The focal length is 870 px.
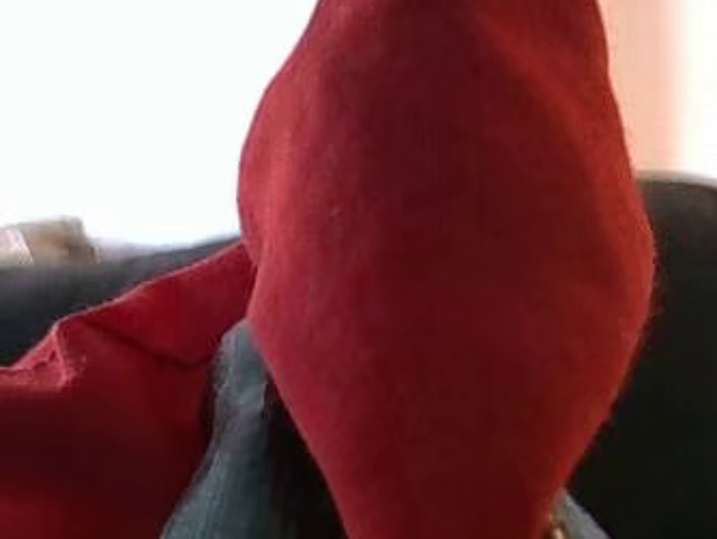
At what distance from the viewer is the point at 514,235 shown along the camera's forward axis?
0.060 meters

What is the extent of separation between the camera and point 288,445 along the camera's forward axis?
6.2 centimetres

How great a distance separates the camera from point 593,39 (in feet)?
0.237

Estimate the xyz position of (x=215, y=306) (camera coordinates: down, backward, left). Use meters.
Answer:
(0.004, -0.103, 0.017)

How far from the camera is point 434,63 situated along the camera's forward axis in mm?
65

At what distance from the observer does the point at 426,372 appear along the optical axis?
0.057m

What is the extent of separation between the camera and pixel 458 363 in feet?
0.185

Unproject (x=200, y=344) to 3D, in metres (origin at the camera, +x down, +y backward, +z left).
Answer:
(0.009, -0.104, 0.019)

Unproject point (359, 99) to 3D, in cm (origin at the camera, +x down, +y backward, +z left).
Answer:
(-1.2, -6.4, 0.0)

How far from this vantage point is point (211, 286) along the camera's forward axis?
102 mm

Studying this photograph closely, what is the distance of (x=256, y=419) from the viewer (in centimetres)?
6.7

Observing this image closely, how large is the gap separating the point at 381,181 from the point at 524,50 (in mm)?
15

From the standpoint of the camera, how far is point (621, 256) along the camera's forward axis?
0.208 feet

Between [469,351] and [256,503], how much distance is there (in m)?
0.018

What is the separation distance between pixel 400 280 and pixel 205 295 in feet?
0.160
